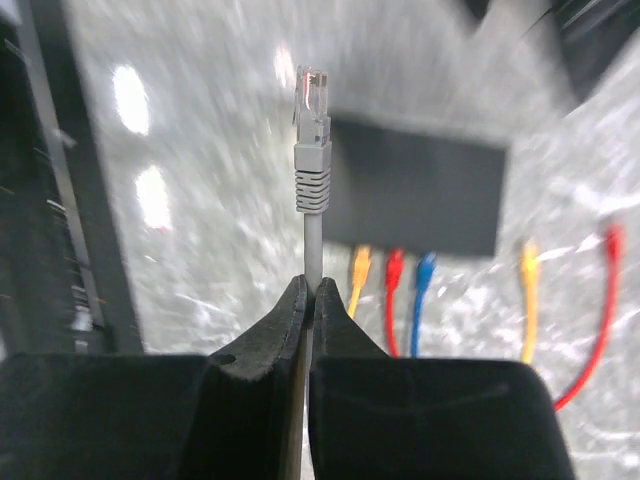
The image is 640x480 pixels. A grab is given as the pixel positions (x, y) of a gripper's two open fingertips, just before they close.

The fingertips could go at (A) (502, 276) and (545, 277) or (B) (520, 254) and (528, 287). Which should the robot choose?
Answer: A

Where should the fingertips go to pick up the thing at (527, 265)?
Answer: [[509, 272], [539, 269]]

